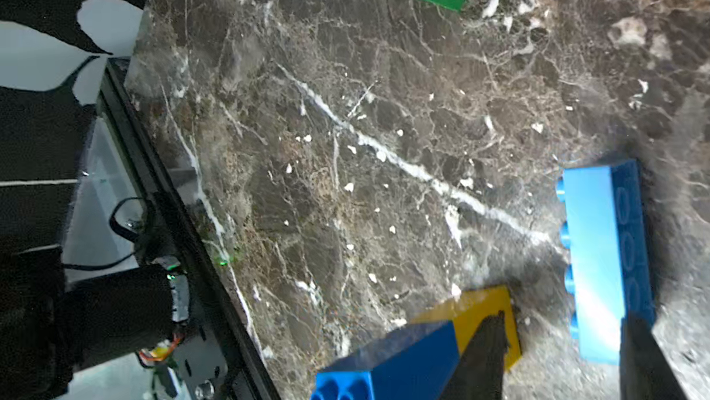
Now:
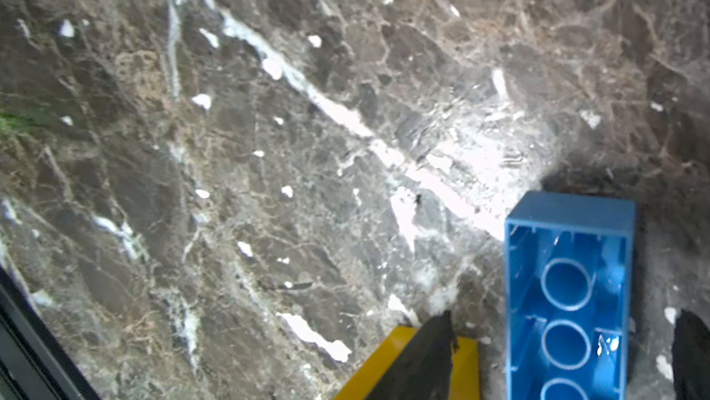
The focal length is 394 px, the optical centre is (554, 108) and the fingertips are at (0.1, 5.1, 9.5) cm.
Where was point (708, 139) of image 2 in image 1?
[600, 117]
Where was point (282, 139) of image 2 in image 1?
[388, 196]
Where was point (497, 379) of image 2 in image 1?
[523, 331]
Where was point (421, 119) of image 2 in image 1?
[454, 158]
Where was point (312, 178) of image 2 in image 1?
[404, 216]
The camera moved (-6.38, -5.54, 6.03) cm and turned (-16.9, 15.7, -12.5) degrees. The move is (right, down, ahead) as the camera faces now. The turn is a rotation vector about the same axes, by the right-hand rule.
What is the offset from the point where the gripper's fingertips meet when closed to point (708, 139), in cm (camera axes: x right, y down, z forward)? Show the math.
In image 1: (600, 117)
Lens distortion: small
Corrected for the turn = (600, 117) rotated by (16.9, -15.7, 12.5) degrees = (501, -4)
Parallax in x = 501 - 708 = -207 px
Pixels from centre = 501 - 554 = -53 px
Depth = (focal length * move right - pixels from centre * move ahead) / parallax = (394 * (-6.38) - (-53) * 6.03) / (-207) = (-2513.72 - (-319.59)) / (-207) = -2194.13 / (-207) = 10.6 cm
Right of the camera = (x - centre x) * depth / focal length = (708 - 554) * 10.6 / 394 = 4.1 cm
Down from the camera = (y - centre y) * depth / focal length = (139 - 108) * 10.6 / 394 = 0.8 cm
From the fingertips = (right, down, depth) - fingertips = (4.1, 0.8, 10.6) - (0.1, 5.1, 9.5) = (4.0, -4.3, 1.1) cm
Between the fingers? no
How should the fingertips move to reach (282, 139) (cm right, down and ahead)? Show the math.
In image 1: (388, 196)
Lens distortion: small
Corrected for the turn = (388, 196) rotated by (16.9, -15.7, 12.5) degrees = (238, 26)
Parallax in y = 26 - 139 = -113 px
Pixels from centre = 26 - 108 = -82 px
Depth = (focal length * move down - pixels from centre * move ahead) / parallax = (394 * (-5.54) - (-82) * 6.03) / (-113) = (-2182.76 - (-494.46)) / (-113) = -1688.3 / (-113) = 14.9 cm
Right of the camera = (x - centre x) * depth / focal length = (282 - 554) * 14.9 / 394 = -10.3 cm
Down from the camera = (y - centre y) * depth / focal length = (139 - 108) * 14.9 / 394 = 1.2 cm
From the fingertips = (right, down, depth) - fingertips = (-10.3, 1.2, 14.9) - (0.1, 5.1, 9.5) = (-10.4, -3.9, 5.4) cm
Between the fingers? no
